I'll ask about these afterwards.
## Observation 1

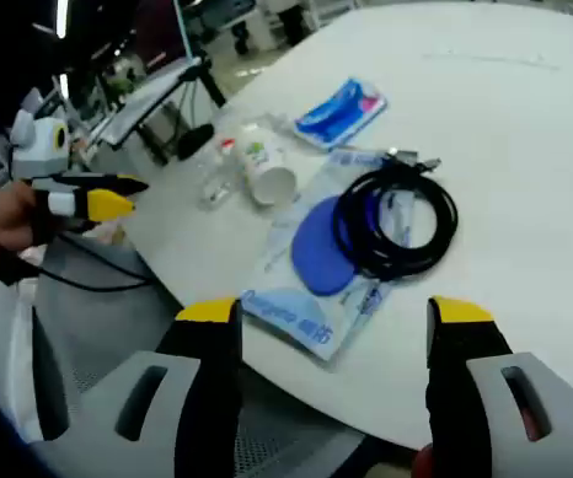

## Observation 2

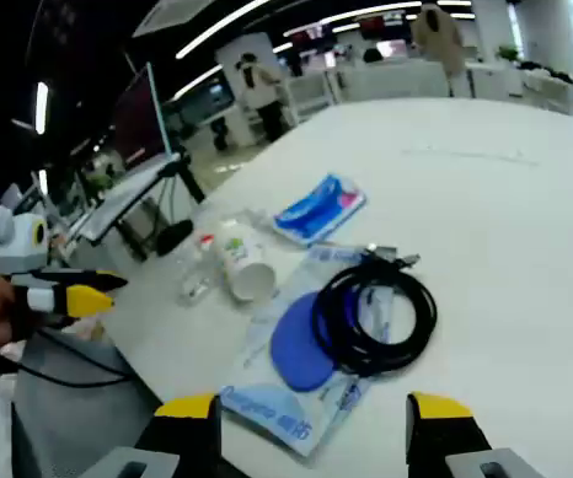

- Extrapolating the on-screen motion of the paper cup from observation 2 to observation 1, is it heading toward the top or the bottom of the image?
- the top
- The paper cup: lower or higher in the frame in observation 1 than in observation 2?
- higher
